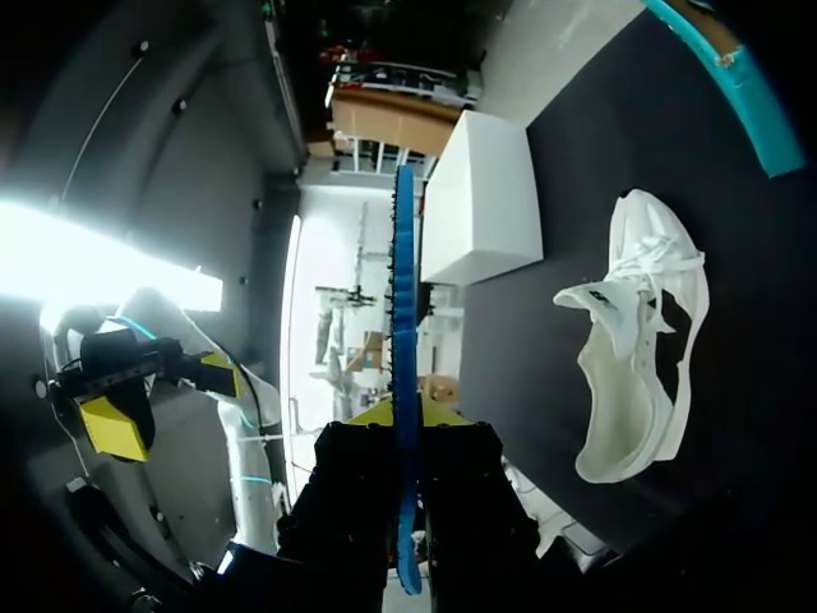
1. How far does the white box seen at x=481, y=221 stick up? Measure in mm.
about 144 mm
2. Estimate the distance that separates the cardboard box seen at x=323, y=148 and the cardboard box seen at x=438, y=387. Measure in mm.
about 4393 mm
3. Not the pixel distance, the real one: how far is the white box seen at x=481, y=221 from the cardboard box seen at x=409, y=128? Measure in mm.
about 3234 mm
